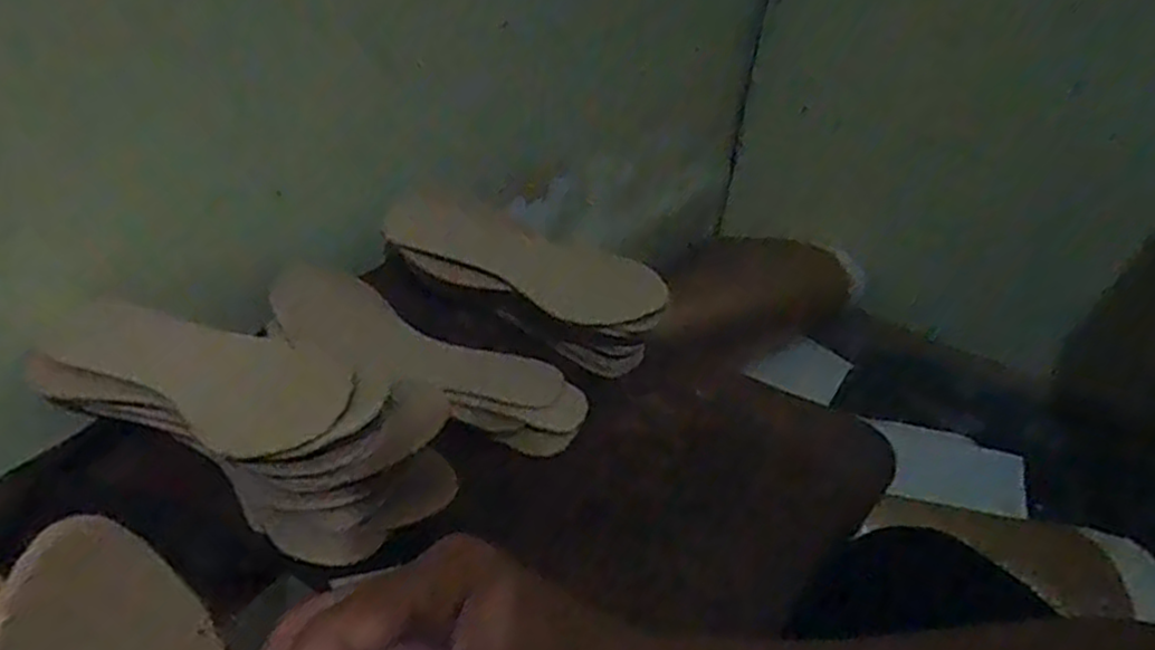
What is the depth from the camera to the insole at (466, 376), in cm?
57.8
